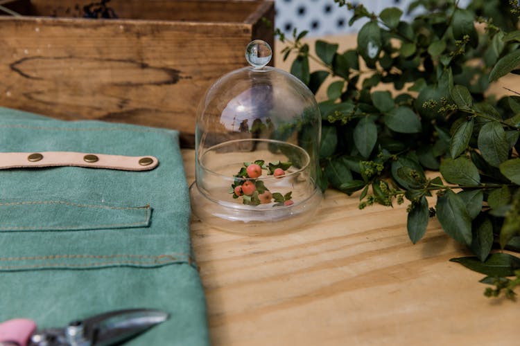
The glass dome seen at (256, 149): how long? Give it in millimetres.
155 millimetres
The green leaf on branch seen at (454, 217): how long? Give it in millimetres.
38 millimetres
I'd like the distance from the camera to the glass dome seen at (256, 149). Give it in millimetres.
712 millimetres
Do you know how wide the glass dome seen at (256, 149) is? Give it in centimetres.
9.8 centimetres
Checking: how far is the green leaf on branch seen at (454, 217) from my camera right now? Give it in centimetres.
57.8 centimetres
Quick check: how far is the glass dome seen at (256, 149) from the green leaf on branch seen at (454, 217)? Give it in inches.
7.7 inches
